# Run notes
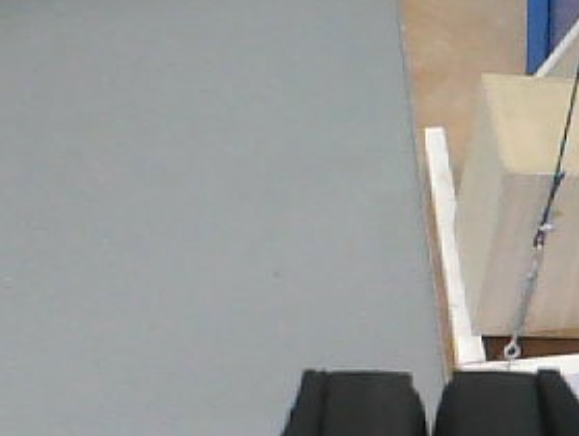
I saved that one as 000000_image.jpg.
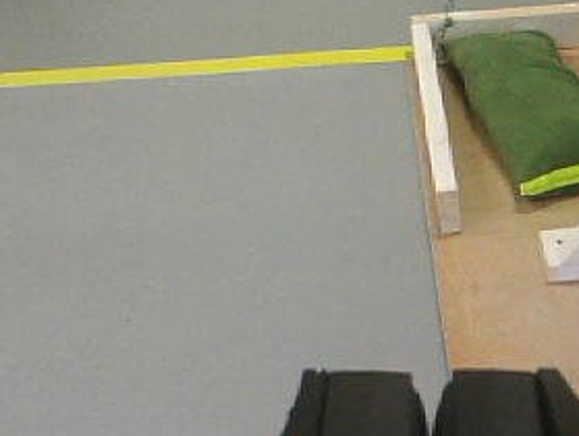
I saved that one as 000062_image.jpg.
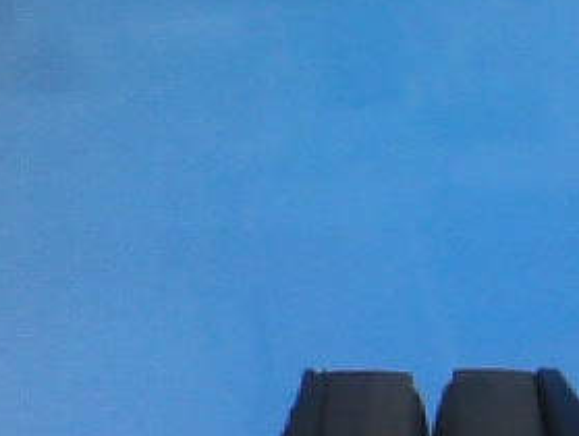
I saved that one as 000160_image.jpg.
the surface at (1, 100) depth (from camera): 0.4 m
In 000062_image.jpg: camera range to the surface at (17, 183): 1.8 m
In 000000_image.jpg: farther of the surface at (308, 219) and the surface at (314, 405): The surface at (308, 219)
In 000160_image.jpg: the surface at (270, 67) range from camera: 0.4 m
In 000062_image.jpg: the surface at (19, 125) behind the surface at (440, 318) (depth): 0.5 m
